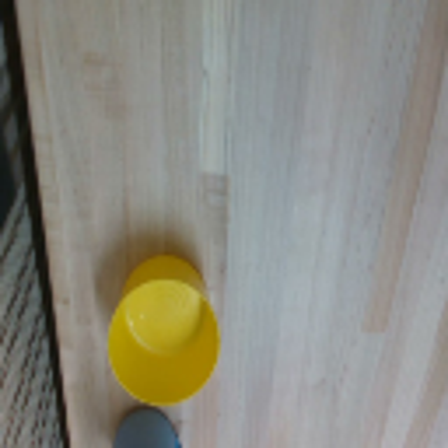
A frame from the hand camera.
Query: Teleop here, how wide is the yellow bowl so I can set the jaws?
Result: About 11.2 centimeters across.
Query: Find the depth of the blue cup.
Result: About 51.6 centimeters.
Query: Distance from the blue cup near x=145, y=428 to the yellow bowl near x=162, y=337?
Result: About 9.7 centimeters.
